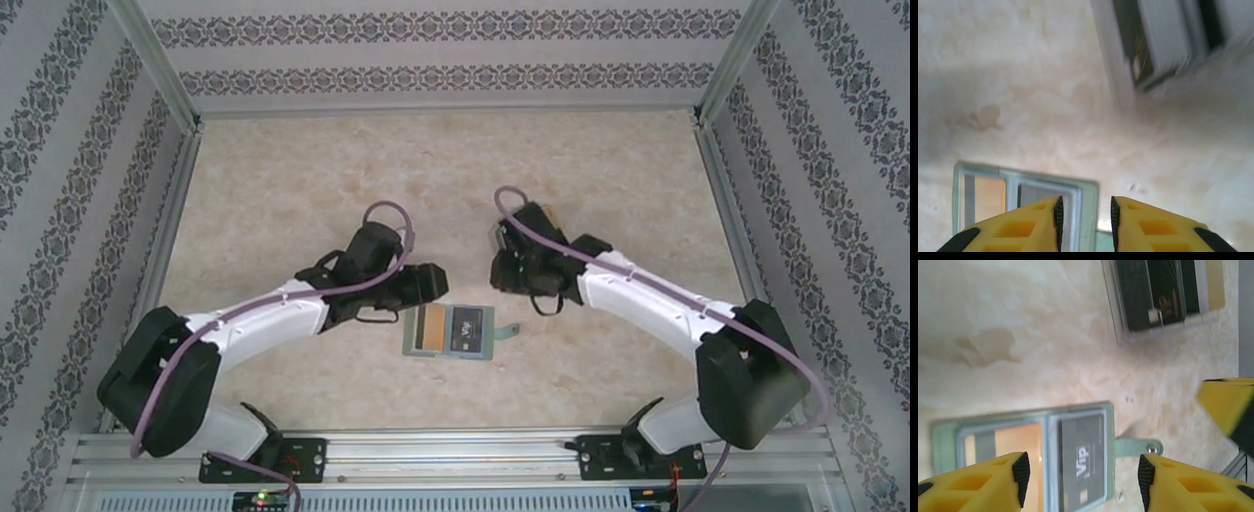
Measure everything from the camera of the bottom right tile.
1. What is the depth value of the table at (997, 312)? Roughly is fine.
Roughly 0.15 metres from the viewpoint.
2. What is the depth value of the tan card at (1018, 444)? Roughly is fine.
Roughly 0.15 metres from the viewpoint.
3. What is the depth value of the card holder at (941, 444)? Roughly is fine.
Roughly 0.13 metres from the viewpoint.
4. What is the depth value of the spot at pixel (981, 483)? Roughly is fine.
Roughly 0.07 metres from the viewpoint.
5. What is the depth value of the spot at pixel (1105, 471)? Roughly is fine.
Roughly 0.21 metres from the viewpoint.
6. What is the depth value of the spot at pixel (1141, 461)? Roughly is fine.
Roughly 0.09 metres from the viewpoint.
